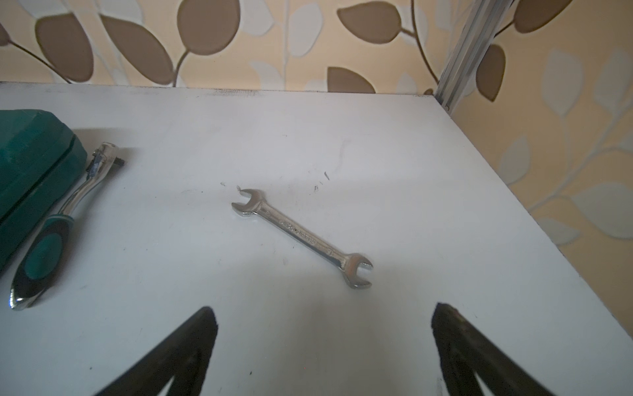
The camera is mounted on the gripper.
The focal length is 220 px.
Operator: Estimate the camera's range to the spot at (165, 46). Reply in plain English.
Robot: Its depth is about 0.349 metres.
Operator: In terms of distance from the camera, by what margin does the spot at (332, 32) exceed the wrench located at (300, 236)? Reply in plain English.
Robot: Looks like 0.154 metres.
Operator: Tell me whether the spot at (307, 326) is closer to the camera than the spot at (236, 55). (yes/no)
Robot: yes
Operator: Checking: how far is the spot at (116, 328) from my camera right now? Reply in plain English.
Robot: That's 0.151 metres.
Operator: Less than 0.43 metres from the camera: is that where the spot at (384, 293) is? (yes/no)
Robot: yes
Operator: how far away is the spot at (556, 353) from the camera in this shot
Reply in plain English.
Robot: Estimated at 0.162 metres.
